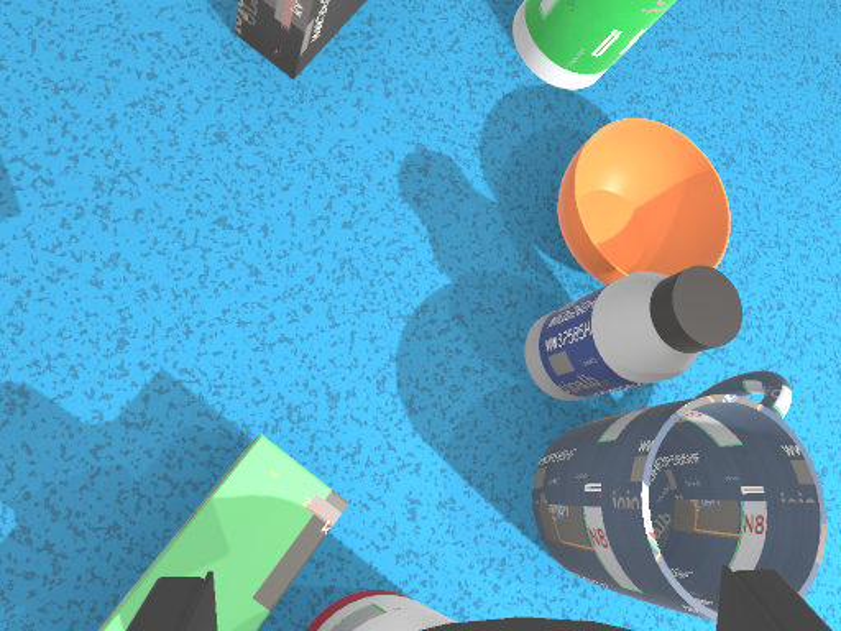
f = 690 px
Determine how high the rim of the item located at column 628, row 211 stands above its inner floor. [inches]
1.6
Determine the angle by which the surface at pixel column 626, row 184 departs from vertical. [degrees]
48
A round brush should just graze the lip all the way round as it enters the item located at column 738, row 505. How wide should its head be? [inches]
2.9
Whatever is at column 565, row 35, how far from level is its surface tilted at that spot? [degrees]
90
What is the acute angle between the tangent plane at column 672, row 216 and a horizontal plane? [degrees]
53
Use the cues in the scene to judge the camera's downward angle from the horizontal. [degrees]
68
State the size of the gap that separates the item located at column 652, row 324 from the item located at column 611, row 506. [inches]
0.3
